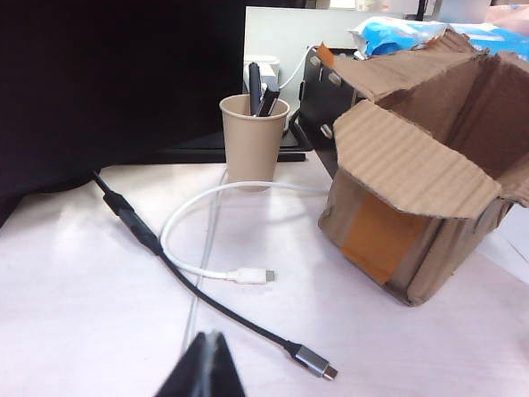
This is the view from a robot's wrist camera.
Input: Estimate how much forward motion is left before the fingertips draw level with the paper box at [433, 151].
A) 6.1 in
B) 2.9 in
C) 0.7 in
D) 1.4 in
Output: A
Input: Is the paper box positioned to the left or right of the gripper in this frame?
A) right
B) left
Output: A
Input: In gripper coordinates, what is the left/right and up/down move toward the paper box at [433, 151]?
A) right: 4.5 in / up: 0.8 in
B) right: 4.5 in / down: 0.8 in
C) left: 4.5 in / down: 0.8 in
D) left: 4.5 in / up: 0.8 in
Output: B
